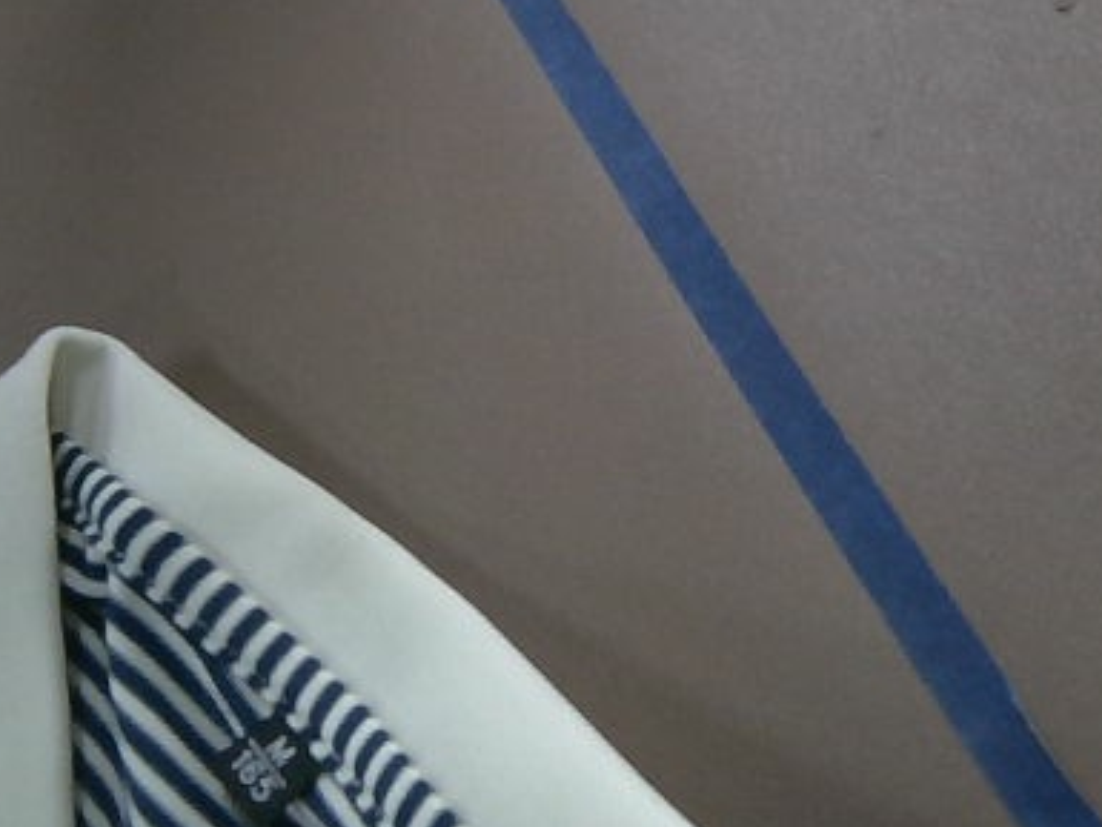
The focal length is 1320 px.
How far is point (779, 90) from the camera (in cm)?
23.1
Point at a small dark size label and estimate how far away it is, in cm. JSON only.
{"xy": [267, 768], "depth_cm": 19.9}
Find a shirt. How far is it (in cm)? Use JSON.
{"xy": [64, 745], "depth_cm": 20.9}
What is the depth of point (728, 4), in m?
0.240
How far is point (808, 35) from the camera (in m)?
0.233
